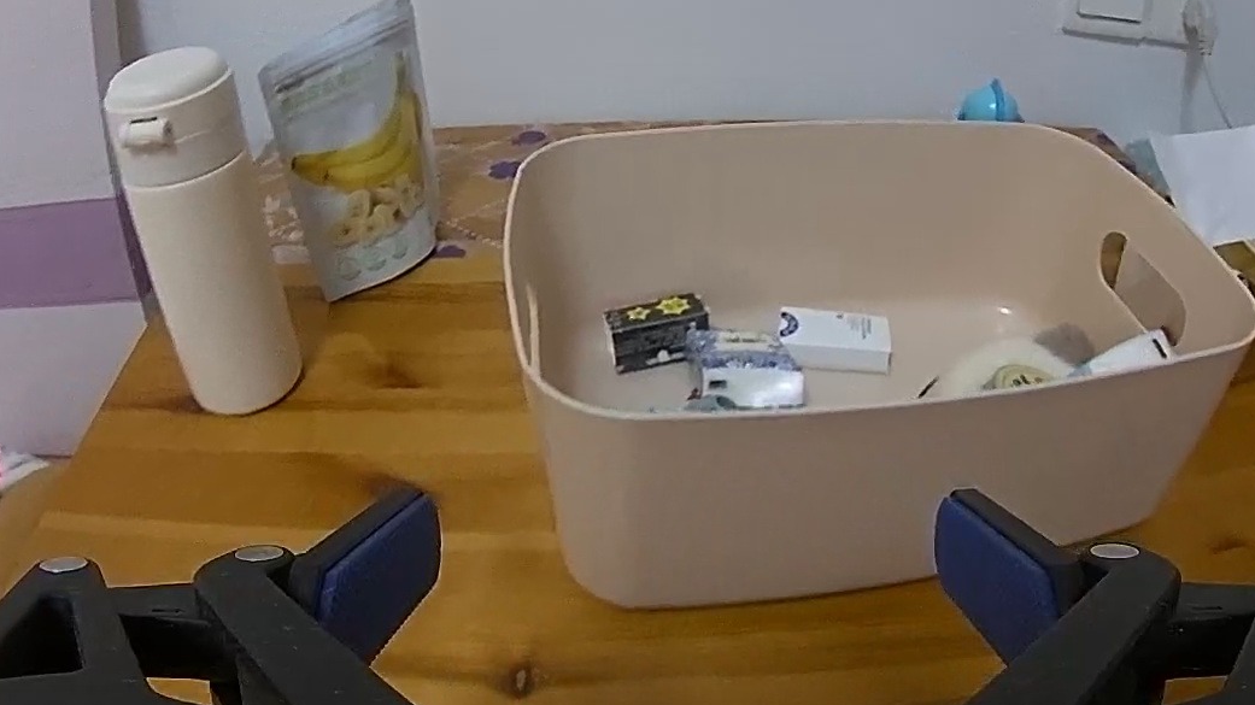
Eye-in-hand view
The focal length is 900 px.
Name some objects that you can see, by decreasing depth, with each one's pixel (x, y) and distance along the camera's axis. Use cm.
1. blue toy figure: [990, 101], 64.0 cm
2. small white box: [814, 339], 45.9 cm
3. small black box: [652, 333], 45.1 cm
4. white thermos bottle: [177, 135], 33.4 cm

